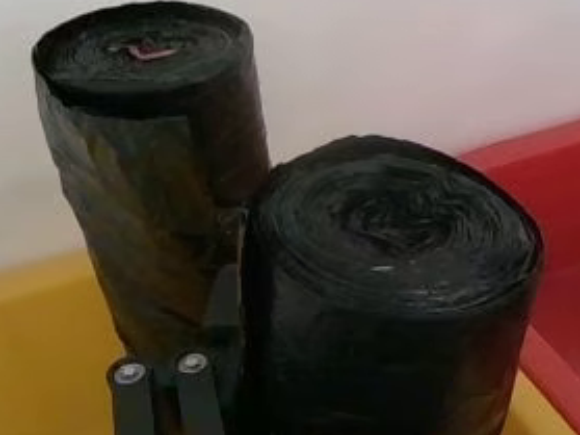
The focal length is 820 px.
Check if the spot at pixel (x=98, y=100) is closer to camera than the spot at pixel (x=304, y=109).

yes

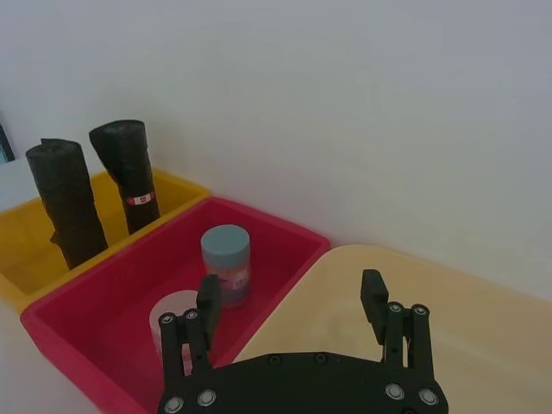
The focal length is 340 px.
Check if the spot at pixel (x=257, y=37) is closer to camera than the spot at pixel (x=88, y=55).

yes

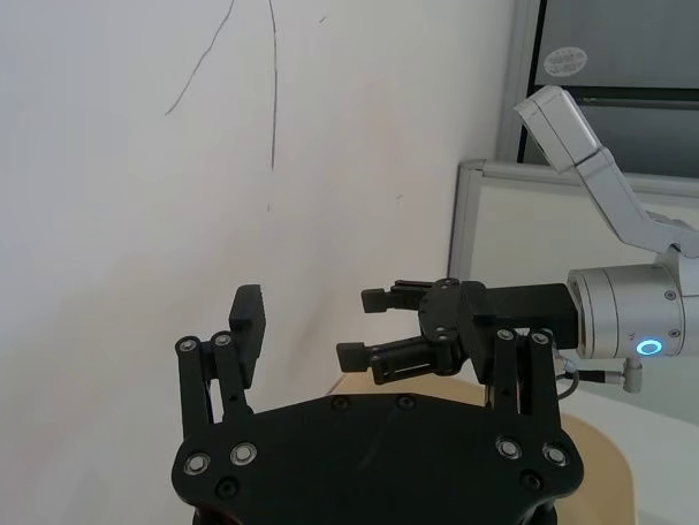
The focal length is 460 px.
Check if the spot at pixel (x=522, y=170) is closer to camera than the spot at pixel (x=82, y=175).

no

